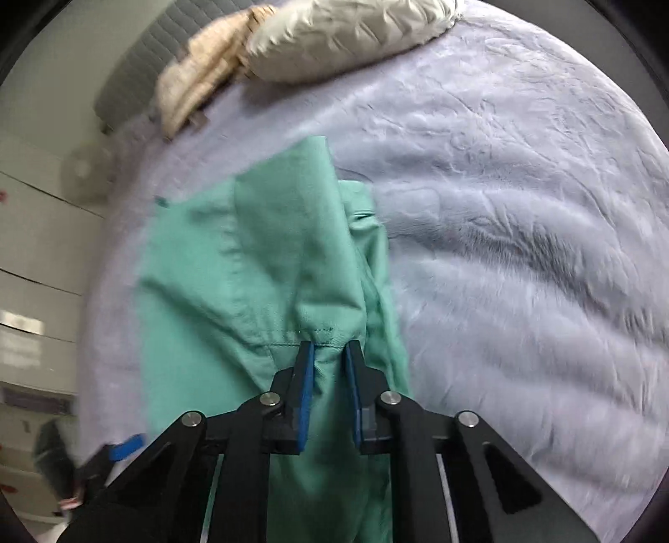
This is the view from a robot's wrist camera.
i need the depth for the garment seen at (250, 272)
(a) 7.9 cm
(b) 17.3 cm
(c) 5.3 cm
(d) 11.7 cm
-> b
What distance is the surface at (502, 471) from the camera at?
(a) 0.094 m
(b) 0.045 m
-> b
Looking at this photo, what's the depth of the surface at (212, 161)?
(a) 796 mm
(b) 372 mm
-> b
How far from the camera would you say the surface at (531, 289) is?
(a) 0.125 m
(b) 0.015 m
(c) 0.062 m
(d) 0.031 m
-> a
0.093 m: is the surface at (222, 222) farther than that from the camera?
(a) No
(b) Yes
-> b
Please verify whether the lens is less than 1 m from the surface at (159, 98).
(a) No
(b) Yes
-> b
